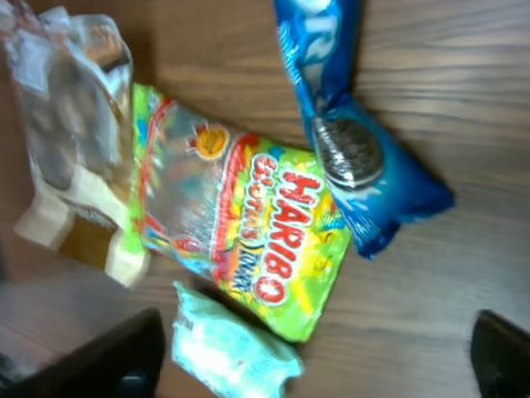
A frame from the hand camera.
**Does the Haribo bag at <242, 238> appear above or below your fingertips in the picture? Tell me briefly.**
In the picture, the Haribo bag at <242, 238> is above the fingertips.

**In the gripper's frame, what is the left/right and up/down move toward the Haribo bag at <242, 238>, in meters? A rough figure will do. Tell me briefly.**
Move the gripper 0.05 m left and 0.06 m down.

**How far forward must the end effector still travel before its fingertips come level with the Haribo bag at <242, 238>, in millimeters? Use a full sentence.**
Depth-wise, along the approach, the Haribo bag at <242, 238> lies in front of the fingers by 141 mm.

